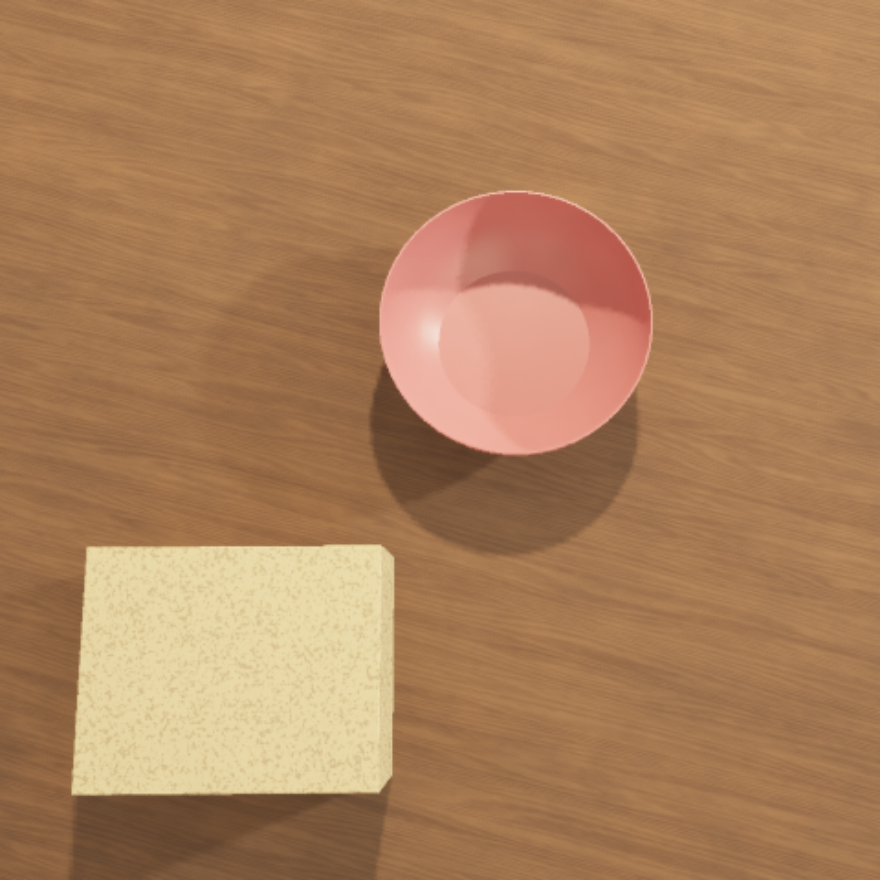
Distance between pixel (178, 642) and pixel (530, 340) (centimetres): 30.5
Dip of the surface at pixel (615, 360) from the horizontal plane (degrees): 47
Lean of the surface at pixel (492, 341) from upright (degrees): 90
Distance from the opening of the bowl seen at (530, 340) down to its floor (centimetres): 5.5
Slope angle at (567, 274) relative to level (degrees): 39
